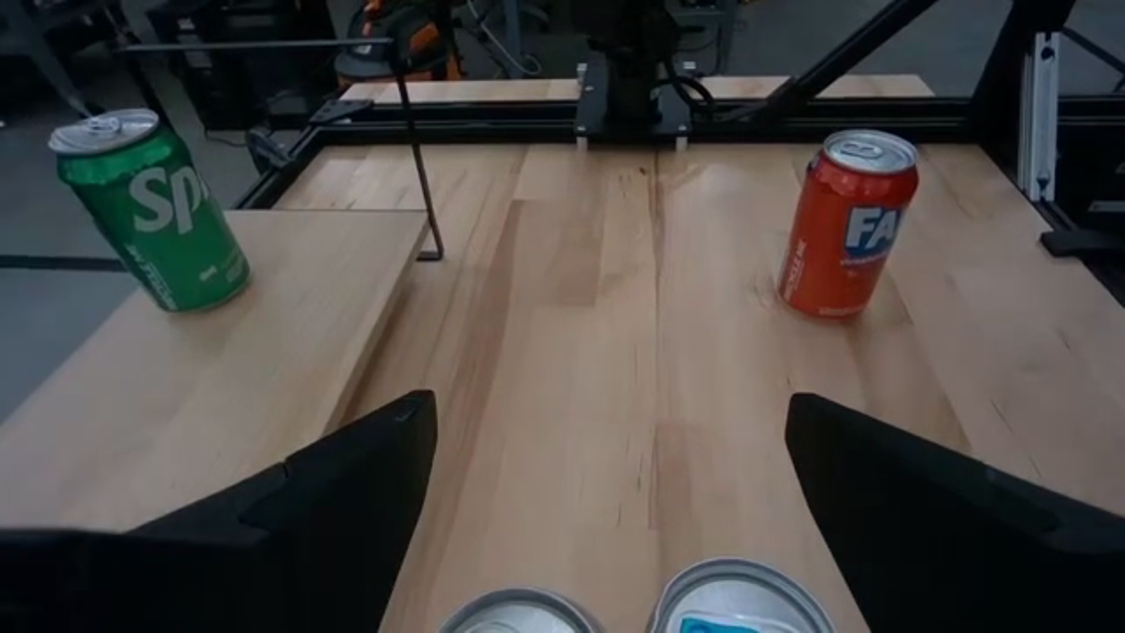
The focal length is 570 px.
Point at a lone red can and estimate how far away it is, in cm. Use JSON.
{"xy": [849, 222], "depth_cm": 35.5}
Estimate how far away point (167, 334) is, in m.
0.38
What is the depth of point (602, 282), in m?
0.47
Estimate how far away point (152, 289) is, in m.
0.37
